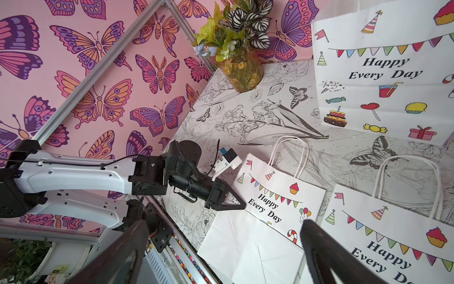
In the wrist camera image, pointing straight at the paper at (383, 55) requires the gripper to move up.
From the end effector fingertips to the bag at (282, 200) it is fourteen inches.
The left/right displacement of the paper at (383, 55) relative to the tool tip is ten inches right.
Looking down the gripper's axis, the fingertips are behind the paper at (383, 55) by eight inches.
